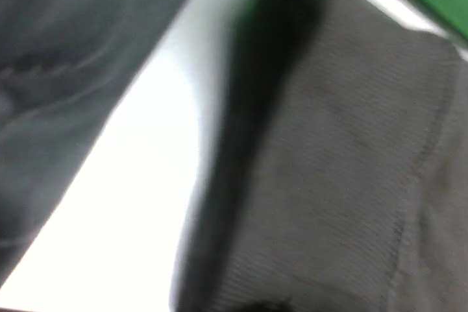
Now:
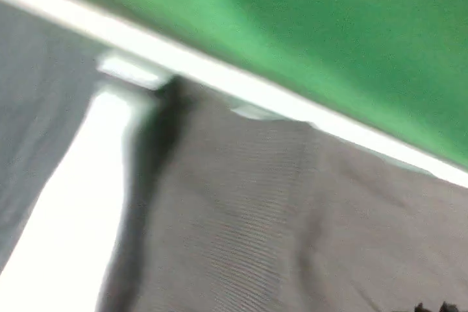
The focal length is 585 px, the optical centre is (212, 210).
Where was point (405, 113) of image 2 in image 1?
out of view
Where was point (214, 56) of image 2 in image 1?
out of view
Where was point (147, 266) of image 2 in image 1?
[255, 198]
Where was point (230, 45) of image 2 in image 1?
out of view
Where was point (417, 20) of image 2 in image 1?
out of view
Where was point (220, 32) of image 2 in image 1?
out of view
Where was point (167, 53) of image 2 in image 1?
out of view
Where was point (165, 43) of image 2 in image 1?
out of view
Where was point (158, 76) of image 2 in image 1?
out of view
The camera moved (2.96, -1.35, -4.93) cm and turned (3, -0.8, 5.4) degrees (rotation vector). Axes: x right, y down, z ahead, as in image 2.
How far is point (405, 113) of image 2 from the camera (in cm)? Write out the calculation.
In image 1: out of view, so can't triangulate
Depth ≈ 24.5 cm
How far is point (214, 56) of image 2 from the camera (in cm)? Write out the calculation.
In image 1: out of view, so can't triangulate
Depth ≈ 20.1 cm
